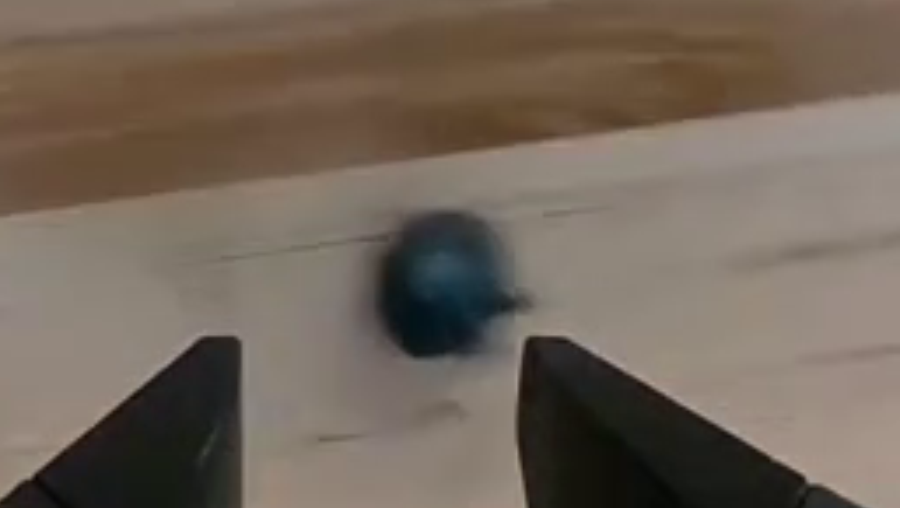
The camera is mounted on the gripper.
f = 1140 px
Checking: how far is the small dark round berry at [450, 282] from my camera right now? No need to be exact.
Approximately 12 cm.

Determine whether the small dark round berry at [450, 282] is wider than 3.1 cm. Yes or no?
no

